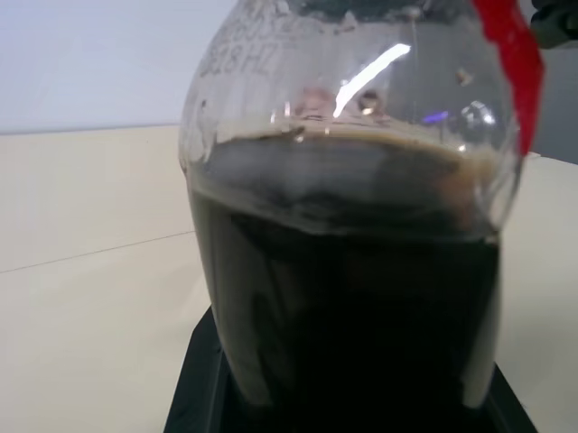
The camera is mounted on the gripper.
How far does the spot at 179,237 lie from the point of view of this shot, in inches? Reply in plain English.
The distance from the camera to the spot at 179,237 is 11.3 inches.
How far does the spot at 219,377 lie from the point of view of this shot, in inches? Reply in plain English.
The distance from the camera to the spot at 219,377 is 2.4 inches.
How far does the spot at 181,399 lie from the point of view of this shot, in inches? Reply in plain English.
The distance from the camera to the spot at 181,399 is 3.0 inches.
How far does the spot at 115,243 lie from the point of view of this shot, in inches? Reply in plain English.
The distance from the camera to the spot at 115,243 is 10.7 inches.
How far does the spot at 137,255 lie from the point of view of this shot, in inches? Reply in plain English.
The distance from the camera to the spot at 137,255 is 10.3 inches.
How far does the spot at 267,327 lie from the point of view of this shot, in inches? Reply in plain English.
The distance from the camera to the spot at 267,327 is 3.7 inches.
